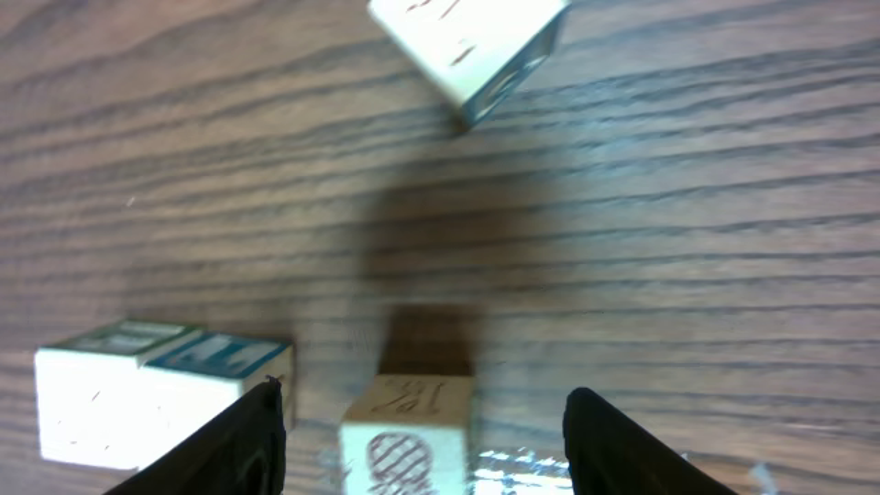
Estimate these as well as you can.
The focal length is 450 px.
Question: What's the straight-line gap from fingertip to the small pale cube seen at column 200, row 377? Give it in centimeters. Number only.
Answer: 6.1

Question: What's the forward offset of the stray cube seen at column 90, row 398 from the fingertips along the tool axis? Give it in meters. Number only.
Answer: 0.017

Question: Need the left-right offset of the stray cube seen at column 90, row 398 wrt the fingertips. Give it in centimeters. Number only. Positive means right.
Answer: -9.1

